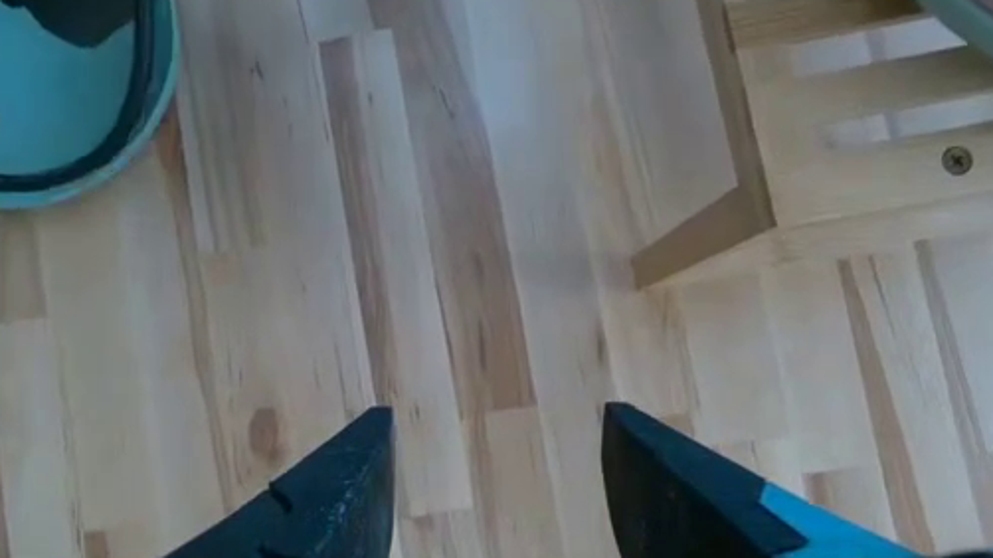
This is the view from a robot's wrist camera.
Teleop check — nudging the hand 0.6 metres forward, would it still be short of the pale teal plate seen at (14, 111)? Answer: No.
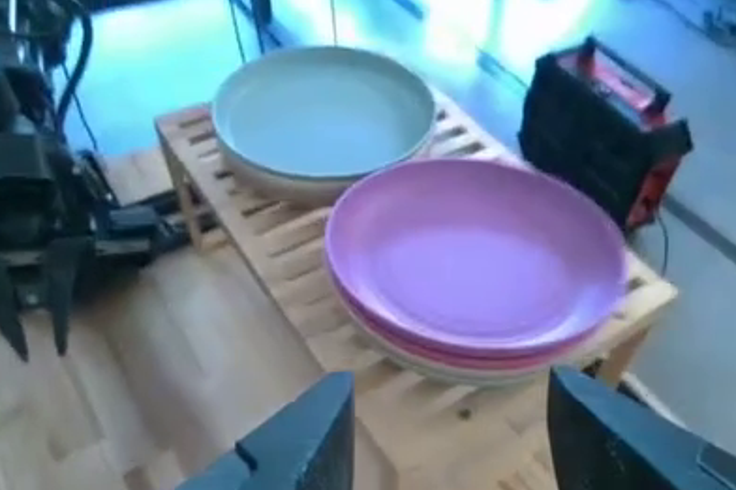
Teleop check — nudging the hand 0.5 metres forward, would it still be short of the magenta plate seen at (474, 252)? Answer: No.
